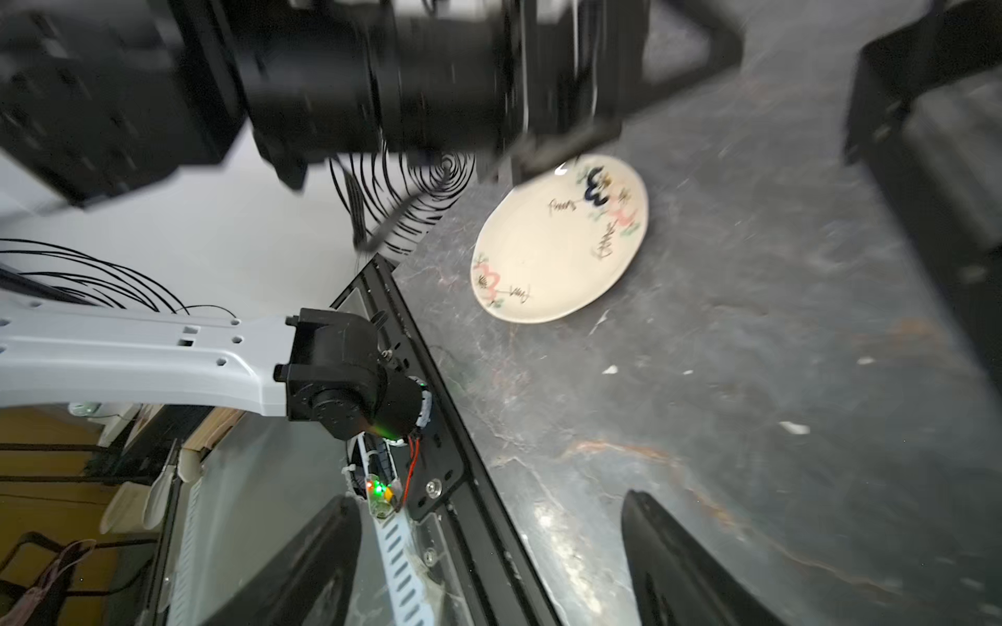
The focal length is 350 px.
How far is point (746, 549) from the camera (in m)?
0.201
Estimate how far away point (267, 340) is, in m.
0.271
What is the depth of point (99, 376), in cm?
23.4
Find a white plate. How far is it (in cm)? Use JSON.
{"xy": [558, 242], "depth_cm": 38.3}
